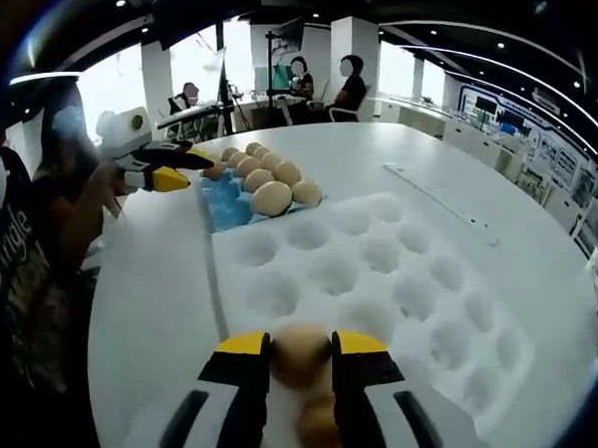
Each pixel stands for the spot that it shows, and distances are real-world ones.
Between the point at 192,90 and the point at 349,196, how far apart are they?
3.827 m

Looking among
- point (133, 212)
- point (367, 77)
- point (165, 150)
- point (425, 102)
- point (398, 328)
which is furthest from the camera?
point (425, 102)

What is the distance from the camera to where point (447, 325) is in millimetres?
124

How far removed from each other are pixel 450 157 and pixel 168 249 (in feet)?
2.710

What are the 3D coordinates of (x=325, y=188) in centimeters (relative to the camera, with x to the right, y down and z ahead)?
(4.5, -6.0, 35.2)

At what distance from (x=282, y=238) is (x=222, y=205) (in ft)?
0.354

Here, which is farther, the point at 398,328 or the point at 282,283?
the point at 282,283

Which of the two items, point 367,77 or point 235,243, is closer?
point 235,243

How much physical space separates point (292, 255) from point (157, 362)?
6.60 inches

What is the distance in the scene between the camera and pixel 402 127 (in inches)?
34.35

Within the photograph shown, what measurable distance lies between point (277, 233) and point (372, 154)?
405 mm

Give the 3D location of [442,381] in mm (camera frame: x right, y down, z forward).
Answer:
(100, 108, 89)

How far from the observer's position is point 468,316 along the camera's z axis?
4.94 inches

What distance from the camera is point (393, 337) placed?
12.4cm

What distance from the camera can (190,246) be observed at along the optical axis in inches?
9.68

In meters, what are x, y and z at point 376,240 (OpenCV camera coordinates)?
(0.079, 0.016, 0.204)

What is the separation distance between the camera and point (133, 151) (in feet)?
0.736

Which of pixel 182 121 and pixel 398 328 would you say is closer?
pixel 398 328

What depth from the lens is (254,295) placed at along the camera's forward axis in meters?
0.158

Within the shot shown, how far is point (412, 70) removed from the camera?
14.500 ft

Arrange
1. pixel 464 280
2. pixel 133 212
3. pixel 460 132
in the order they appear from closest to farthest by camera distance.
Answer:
pixel 464 280, pixel 133 212, pixel 460 132

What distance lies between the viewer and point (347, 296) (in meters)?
0.155

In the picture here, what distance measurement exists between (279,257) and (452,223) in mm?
287
